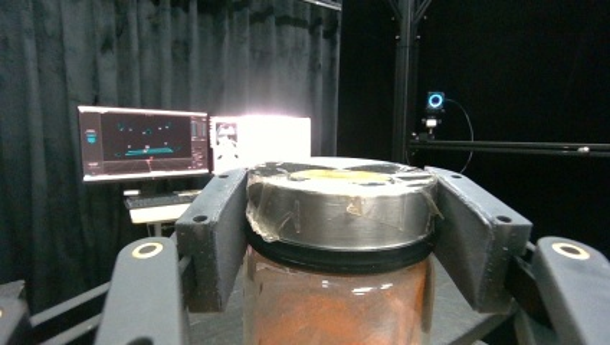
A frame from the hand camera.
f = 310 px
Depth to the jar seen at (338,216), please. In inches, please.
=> roughly 2.9 inches
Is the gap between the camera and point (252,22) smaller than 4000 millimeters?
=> yes
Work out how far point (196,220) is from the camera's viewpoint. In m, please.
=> roughly 0.075 meters
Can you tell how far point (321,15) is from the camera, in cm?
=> roughly 228.9 centimeters
